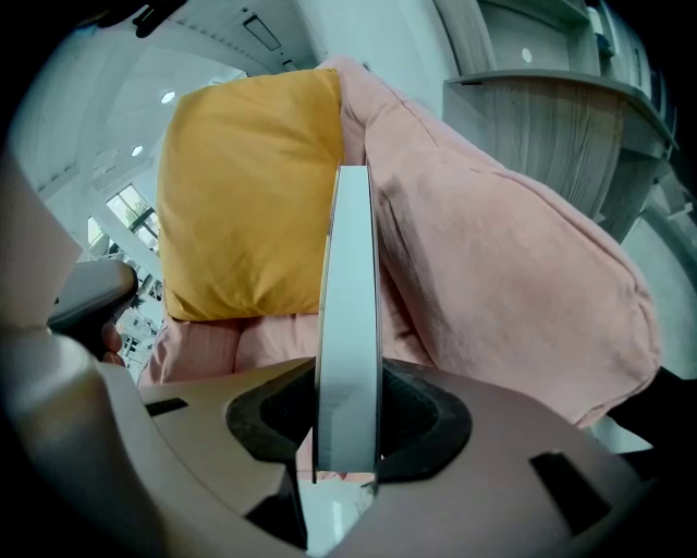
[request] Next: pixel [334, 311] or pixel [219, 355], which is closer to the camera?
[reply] Pixel [334, 311].
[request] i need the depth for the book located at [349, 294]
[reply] ~3.6 inches.
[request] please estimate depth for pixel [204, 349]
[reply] ~9.0 inches.
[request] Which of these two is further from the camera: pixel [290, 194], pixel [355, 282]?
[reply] Pixel [290, 194].
